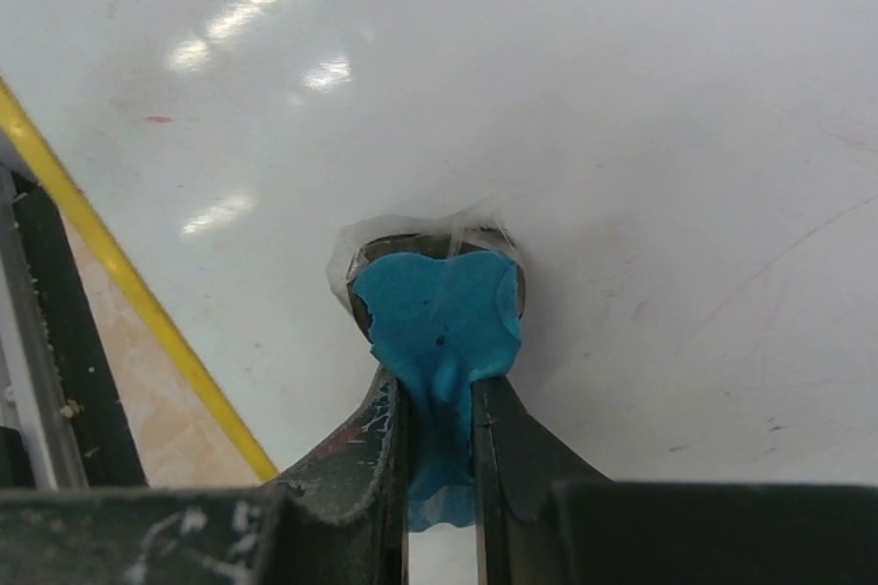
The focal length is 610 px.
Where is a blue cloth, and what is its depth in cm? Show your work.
Position in the image: (443, 333)
Edge pixels: (433, 259), (446, 521)
Span in pixels = √((446 - 433)² + (521 - 259)²) = 262 px
Actual span ≈ 5.5 cm
Distance = focal length × actual span / span in pixels = 610 × 5.5 / 262 = 12.8 cm
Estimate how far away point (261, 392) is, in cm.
16.0
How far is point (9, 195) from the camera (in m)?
0.396
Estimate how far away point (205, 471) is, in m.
0.272
